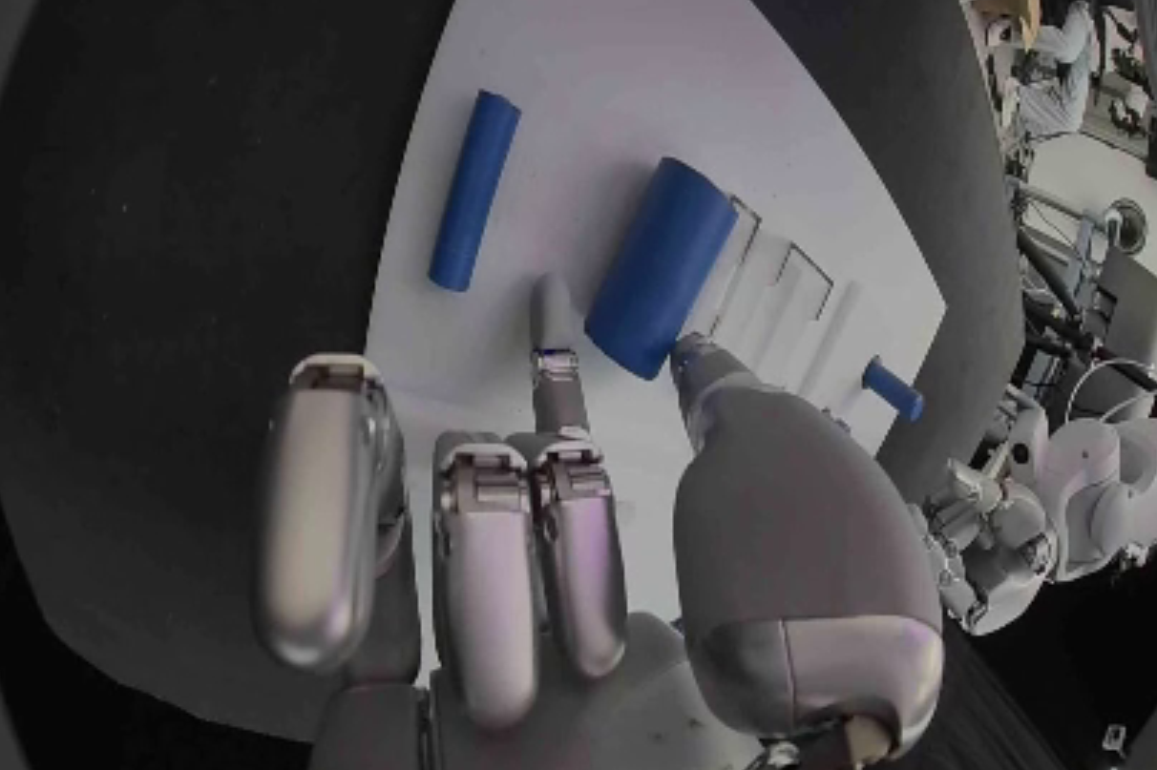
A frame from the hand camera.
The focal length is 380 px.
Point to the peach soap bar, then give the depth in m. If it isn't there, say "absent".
absent
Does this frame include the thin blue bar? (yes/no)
yes
